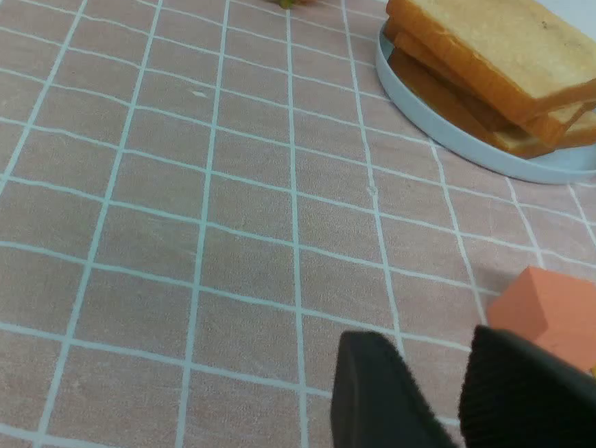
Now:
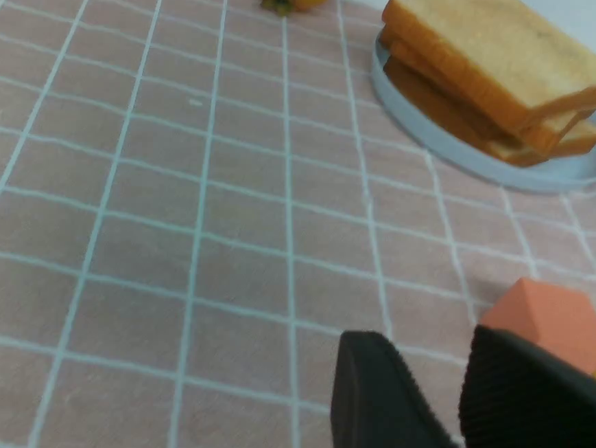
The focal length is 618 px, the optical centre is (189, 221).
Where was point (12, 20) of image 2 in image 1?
[14, 12]
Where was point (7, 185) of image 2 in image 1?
[12, 175]
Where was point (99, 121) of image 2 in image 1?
[103, 113]
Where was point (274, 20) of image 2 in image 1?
[278, 12]
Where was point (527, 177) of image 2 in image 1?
[533, 168]
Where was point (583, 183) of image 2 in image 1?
[589, 173]
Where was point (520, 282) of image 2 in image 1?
[527, 272]
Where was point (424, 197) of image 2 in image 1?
[430, 187]
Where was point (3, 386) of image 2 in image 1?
[11, 373]
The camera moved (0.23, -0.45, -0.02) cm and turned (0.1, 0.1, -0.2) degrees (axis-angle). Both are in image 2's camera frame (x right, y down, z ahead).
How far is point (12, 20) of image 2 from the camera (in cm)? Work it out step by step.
Match in image 1: (14, 12)
Lens distortion: small
With the camera's turn undone = (14, 12) rotated by (-0.1, -0.1, 0.2) degrees = (14, 12)
Disparity in y = 12 - 20 = -8 px, too small to triangulate
Depth by eye ~ 39.2 cm
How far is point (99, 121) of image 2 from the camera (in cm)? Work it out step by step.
Match in image 1: (103, 113)
Lens distortion: small
With the camera's turn undone = (103, 113) rotated by (-0.1, -0.1, 0.2) degrees = (102, 114)
Disparity in y = 114 - 121 = -7 px, too small to triangulate
Depth by eye ~ 34.6 cm
